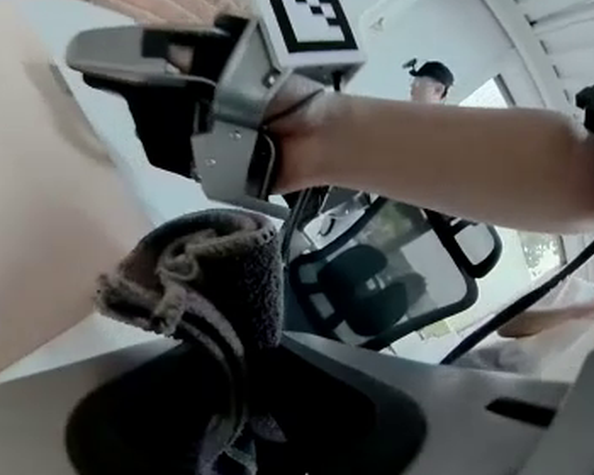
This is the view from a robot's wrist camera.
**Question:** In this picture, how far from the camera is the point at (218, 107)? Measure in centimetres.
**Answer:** 12.2 centimeters

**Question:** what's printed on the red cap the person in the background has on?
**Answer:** the cap in the background is black, not red, and no print can be made out on it.

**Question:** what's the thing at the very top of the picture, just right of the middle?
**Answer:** it's a black and white square marker, like a printed tag.

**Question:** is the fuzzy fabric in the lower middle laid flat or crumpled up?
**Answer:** it's crumpled and rolled up on itself.

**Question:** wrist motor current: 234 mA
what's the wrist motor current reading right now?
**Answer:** 234 mA

